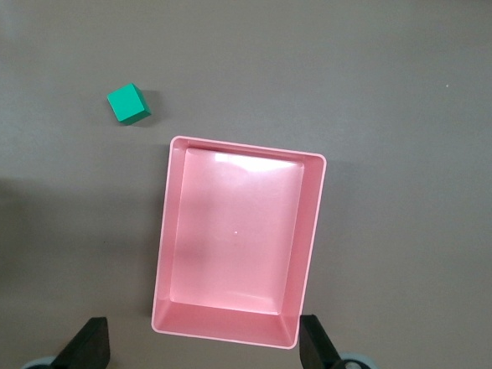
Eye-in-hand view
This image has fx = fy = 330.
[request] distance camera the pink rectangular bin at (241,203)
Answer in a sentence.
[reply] The distance from the camera to the pink rectangular bin is 60.7 cm.
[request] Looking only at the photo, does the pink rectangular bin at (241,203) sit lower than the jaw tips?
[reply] No.
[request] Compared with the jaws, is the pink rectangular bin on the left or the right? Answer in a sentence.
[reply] To bring the tool in line with the pink rectangular bin, nudge it right.
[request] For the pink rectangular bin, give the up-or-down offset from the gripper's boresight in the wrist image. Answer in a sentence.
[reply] Viewed through the wrist-mounted camera, the pink rectangular bin is displaced vertically from the gripper's boresight by 0.7 cm up.
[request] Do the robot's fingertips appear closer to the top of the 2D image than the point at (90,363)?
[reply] Yes.
